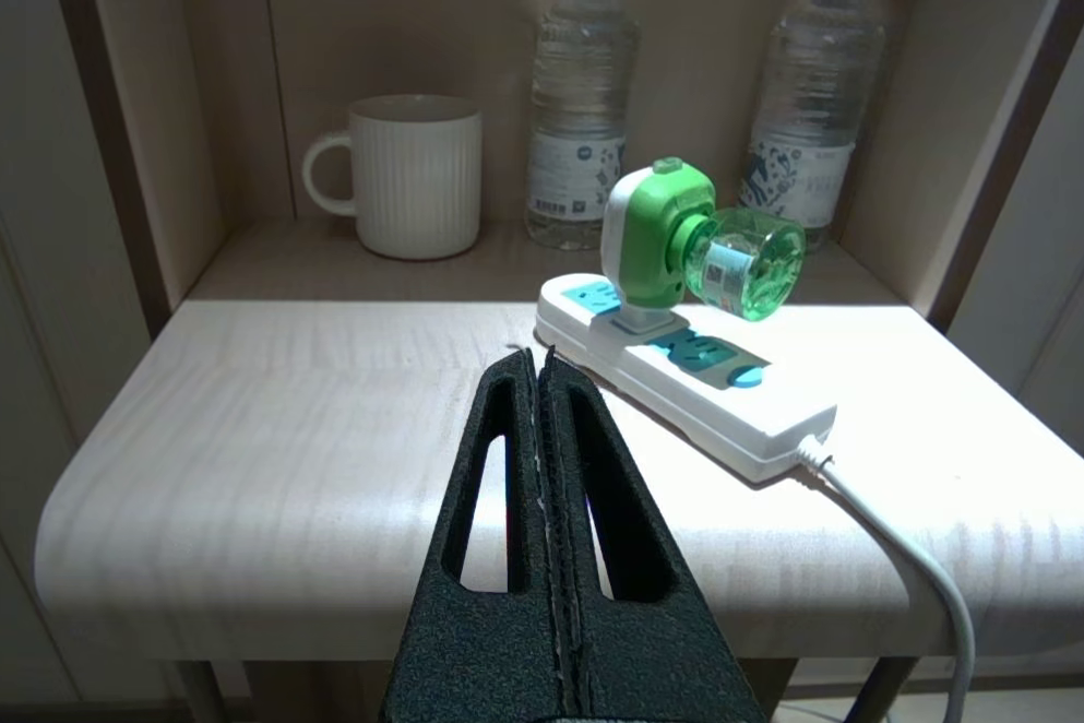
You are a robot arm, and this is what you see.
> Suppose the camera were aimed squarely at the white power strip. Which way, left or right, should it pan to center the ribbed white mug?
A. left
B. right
A. left
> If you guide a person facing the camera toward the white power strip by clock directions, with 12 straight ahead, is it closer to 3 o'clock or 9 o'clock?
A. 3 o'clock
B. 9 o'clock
B. 9 o'clock
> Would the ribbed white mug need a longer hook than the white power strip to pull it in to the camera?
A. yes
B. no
A. yes
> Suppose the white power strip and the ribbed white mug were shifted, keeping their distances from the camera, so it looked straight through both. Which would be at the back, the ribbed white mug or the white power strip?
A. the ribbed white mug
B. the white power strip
A. the ribbed white mug
